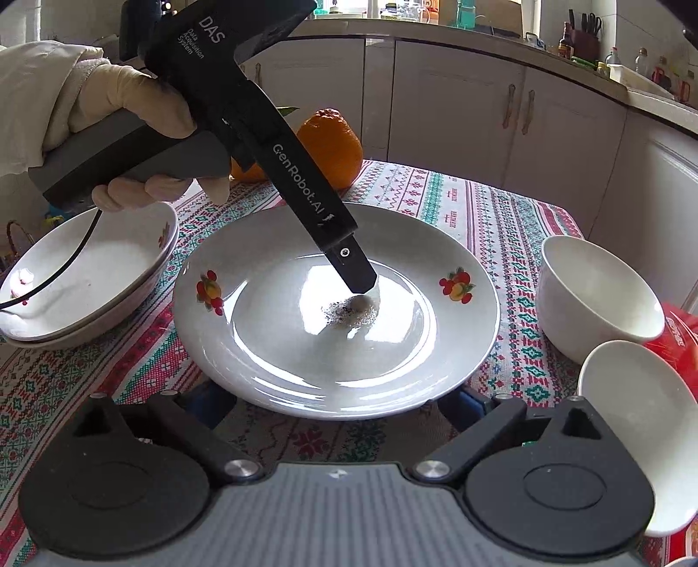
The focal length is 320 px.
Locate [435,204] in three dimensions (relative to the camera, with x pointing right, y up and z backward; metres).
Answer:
(0.112, 0.110, -0.353)

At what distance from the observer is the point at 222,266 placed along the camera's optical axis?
0.589 ft

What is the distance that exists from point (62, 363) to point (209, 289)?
0.137m

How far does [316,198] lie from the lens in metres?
0.133

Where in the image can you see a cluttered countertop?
(610, 65)

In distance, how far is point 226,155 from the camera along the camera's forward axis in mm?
165

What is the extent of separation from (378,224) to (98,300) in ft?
0.744

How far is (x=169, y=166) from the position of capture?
15.6cm

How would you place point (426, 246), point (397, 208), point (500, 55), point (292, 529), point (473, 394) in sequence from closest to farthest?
point (292, 529) < point (473, 394) < point (426, 246) < point (397, 208) < point (500, 55)

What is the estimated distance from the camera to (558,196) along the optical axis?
0.854 meters

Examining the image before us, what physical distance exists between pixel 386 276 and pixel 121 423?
6.42 inches

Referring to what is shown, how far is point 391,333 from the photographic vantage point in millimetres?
168

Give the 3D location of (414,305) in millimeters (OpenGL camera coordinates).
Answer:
(43, -3, -181)

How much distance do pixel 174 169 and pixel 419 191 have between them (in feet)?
0.984

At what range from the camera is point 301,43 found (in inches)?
29.94

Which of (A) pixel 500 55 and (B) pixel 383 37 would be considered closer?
(A) pixel 500 55

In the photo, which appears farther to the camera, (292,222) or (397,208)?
(397,208)

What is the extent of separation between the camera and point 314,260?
20.3 cm
